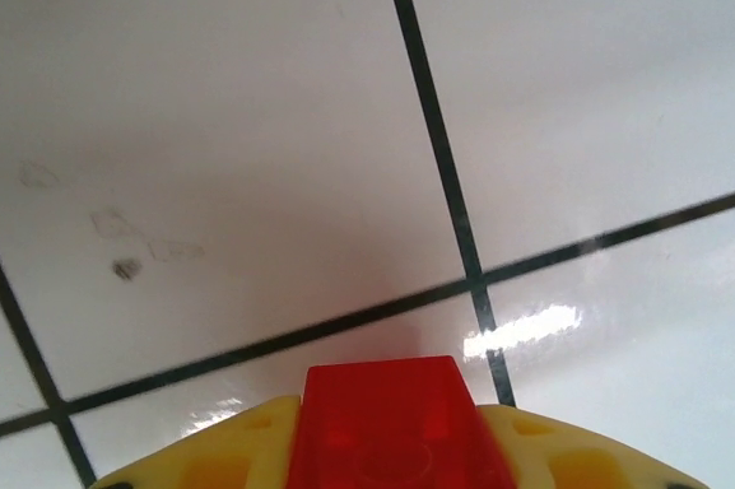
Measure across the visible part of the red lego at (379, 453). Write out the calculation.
True size: about 3.0 cm
Opposite edges: (292, 453), (502, 453)
Size in the image = 502 - 292 = 210 px
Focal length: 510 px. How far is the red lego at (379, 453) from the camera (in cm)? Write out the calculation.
Depth = focal length * true size / size in the image = 510 * 3.0 / 210 = 7.3 cm
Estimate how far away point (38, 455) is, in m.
0.114
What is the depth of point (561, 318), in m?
0.122
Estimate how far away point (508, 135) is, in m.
0.113
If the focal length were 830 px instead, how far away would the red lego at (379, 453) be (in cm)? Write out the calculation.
Depth = focal length * true size / size in the image = 830 * 3.0 / 210 = 11.9 cm
